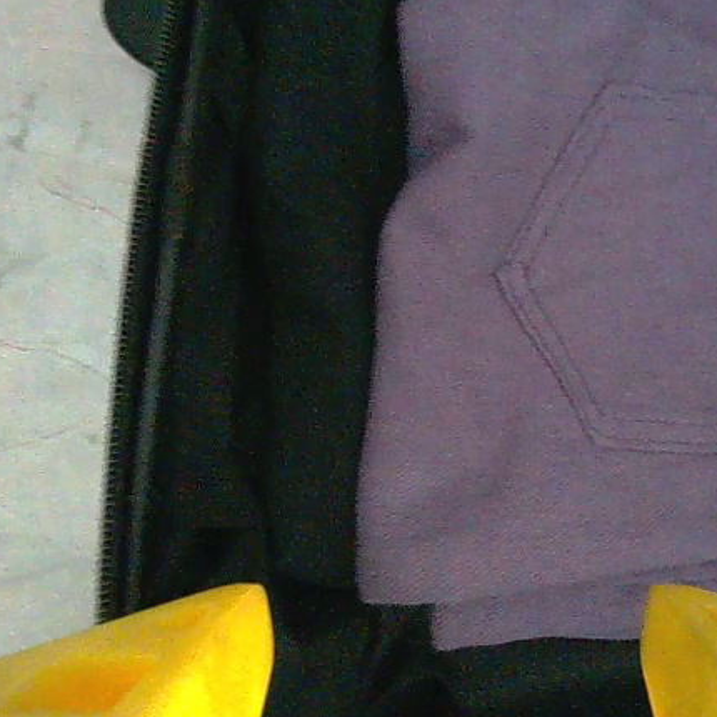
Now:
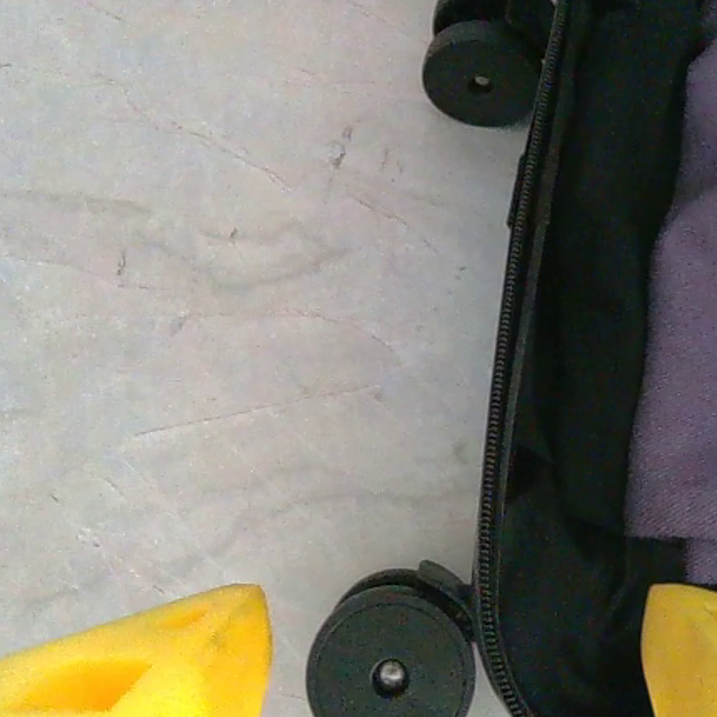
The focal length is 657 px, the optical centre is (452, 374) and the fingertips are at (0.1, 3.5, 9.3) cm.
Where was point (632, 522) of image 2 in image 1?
[367, 589]
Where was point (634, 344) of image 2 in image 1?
[355, 360]
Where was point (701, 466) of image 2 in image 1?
[444, 507]
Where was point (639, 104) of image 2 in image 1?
[335, 52]
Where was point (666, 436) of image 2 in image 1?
[399, 472]
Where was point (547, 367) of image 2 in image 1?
[253, 401]
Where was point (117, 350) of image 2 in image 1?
out of view
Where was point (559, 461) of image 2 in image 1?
[273, 521]
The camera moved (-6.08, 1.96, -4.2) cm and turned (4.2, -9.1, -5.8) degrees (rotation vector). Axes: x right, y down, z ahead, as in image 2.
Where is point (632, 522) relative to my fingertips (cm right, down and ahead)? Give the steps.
In image 1: (367, 589)
Lens distortion: small
Without the rotation = (367, 589) rotated by (-4.2, 9.1, 5.8) degrees = (447, 636)
Parallax in x = 447 - 632 = -185 px
Pixels from centre = 447 - 452 = -5 px
Depth = (focal length · move right - pixels from centre · move ahead) / parallax = (657 · (-6.08) - (-5) · (-4.2)) / (-185) = (-3994.56 - 21) / (-185) = -4015.56 / (-185) = 21.7 cm
Right of the camera = (x - centre x) · depth / focal length = (632 - 452) · 21.7 / 657 = 5.9 cm
Down from the camera = (y - centre y) · depth / focal length = (522 - 374) · 21.7 / 657 = 4.9 cm
From the fingertips = (right, down, depth) - fingertips = (5.9, 4.9, 21.7) - (0.1, 3.5, 9.3) = (5.8, 1.4, 12.4) cm
If I closed now, would that point be between the fingertips? no
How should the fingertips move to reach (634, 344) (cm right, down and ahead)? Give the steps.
In image 1: (355, 360)
Lens distortion: small
Without the rotation = (355, 360) rotated by (-4.2, 9.1, 5.8) degrees = (459, 404)
Parallax in x = 459 - 634 = -175 px
Pixels from centre = 459 - 452 = 7 px
Depth = (focal length · move right - pixels from centre · move ahead) / parallax = (657 · (-6.08) - 7 · (-4.2)) / (-175) = (-3994.56 - (-29.4)) / (-175) = -3965.16 / (-175) = 22.7 cm
Right of the camera = (x - centre x) · depth / focal length = (634 - 452) · 22.7 / 657 = 6.3 cm
Down from the camera = (y - centre y) · depth / focal length = (344 - 374) · 22.7 / 657 = -1.0 cm
From the fingertips = (right, down, depth) - fingertips = (6.3, -1.0, 22.7) - (0.1, 3.5, 9.3) = (6.2, -4.5, 13.4) cm
If I closed now, would that point be between the fingertips? no
